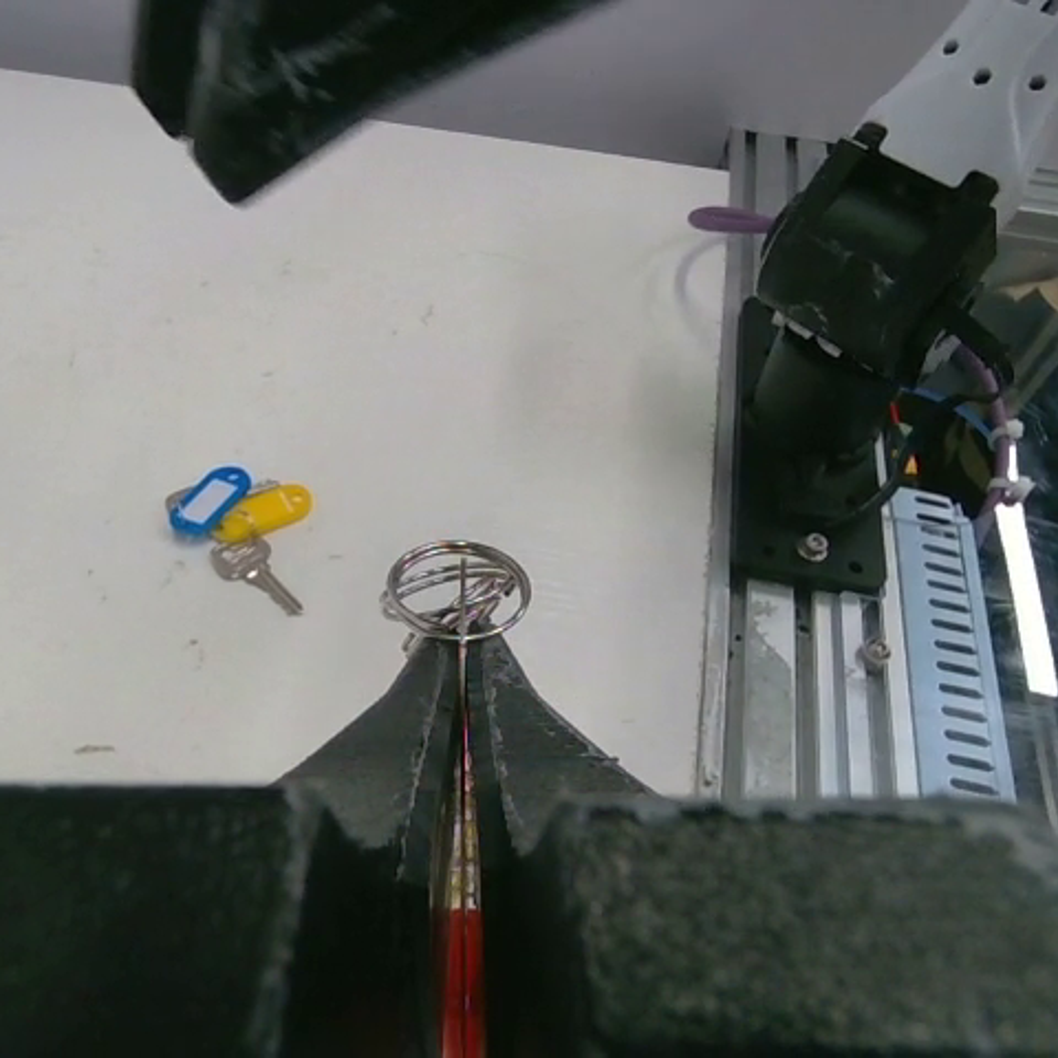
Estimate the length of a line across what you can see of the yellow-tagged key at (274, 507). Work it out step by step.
Real size ≈ 4.8 cm
Edges: (213, 531), (309, 494)
Apparent size = √((309 - 213)² + (531 - 494)²) = 103 px
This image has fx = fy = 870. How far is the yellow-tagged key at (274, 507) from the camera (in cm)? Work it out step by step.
Distance from the camera = focal length · real size / apparent size = 870 · 4.8 / 103 = 40.5 cm
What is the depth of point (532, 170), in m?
0.59
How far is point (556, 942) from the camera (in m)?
0.04
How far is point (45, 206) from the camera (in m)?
0.55
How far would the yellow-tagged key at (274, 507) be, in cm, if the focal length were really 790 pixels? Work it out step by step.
Distance from the camera = focal length · real size / apparent size = 790 · 4.8 / 103 = 36.8 cm
